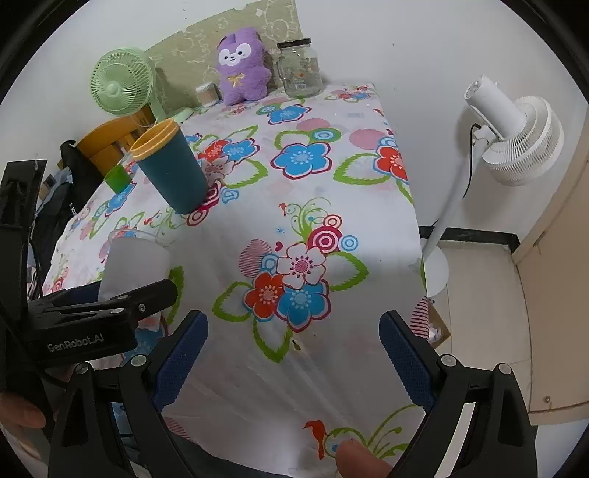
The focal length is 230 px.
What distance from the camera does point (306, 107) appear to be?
1.245 feet

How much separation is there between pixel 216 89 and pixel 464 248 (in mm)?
1245

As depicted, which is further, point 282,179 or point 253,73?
point 253,73

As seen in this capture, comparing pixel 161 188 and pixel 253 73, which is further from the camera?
pixel 253 73

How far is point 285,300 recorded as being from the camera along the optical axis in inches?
6.82

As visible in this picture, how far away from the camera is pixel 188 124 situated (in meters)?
0.486

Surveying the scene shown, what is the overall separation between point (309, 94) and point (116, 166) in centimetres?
44.9

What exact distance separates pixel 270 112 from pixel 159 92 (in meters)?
0.446

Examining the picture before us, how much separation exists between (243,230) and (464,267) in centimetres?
107.0

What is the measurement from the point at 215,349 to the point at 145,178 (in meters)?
0.375

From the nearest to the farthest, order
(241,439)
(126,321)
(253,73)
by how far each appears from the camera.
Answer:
(126,321)
(241,439)
(253,73)

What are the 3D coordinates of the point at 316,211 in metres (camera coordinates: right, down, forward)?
(0.022, -0.038, 0.218)

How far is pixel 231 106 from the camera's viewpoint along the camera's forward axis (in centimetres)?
48.2

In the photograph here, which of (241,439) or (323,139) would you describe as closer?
(241,439)

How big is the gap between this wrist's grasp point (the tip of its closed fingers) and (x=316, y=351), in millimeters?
41

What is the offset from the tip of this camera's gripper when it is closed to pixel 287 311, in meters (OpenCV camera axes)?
(-0.006, 0.010, 0.039)

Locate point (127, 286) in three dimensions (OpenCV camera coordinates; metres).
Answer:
(-0.137, 0.030, 0.150)

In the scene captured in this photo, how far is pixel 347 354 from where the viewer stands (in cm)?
14.2

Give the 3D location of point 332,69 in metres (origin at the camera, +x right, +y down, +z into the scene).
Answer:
(0.104, -0.482, 0.452)

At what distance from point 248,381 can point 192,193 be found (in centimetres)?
20.8

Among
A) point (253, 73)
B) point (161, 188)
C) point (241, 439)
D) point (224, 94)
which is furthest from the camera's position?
point (224, 94)

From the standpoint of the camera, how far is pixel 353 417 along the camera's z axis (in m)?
0.116

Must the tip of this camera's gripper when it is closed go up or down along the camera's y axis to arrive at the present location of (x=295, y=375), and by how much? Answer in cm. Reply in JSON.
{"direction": "down", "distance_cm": 5.0}

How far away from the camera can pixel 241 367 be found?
0.149m

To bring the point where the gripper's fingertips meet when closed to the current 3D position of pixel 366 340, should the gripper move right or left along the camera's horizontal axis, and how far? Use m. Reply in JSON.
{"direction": "right", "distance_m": 0.050}

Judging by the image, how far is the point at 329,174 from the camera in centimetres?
24.7

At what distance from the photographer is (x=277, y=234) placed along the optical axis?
21.2 centimetres
